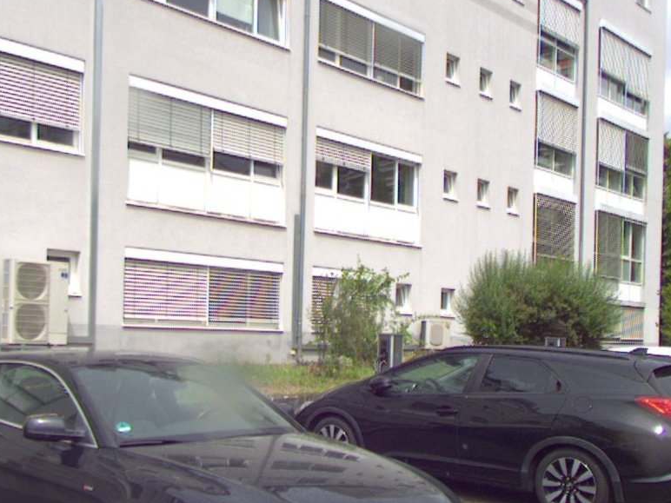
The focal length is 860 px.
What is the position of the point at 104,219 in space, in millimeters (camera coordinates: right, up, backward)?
(-4147, 574, -15244)

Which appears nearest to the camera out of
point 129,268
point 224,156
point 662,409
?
point 662,409

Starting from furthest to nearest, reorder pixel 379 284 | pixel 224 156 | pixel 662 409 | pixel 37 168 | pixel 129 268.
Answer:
pixel 224 156 > pixel 379 284 > pixel 129 268 > pixel 37 168 > pixel 662 409

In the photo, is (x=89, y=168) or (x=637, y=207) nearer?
(x=89, y=168)

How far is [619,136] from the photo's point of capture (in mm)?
32238

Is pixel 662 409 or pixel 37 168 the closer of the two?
pixel 662 409

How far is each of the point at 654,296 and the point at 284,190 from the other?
2052cm

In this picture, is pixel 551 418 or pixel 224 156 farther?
pixel 224 156

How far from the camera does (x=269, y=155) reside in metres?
18.7

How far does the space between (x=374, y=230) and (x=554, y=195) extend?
9.32 m

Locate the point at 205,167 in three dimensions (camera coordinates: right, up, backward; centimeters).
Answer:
(-264, 162, -1739)

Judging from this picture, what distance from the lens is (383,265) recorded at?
850 inches

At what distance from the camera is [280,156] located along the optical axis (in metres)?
19.0

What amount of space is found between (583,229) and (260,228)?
15178mm

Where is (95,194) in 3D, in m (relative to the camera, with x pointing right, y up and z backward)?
(-4.27, 1.00, -15.06)

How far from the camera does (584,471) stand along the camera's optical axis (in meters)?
7.52

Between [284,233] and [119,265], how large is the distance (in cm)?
447

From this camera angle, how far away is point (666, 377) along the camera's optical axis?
7.41 meters

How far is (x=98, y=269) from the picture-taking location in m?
15.1

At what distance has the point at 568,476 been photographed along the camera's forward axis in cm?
737

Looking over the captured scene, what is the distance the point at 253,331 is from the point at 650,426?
11.7 metres

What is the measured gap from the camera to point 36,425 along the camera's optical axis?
4244 millimetres

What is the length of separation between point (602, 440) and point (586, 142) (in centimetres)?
2364
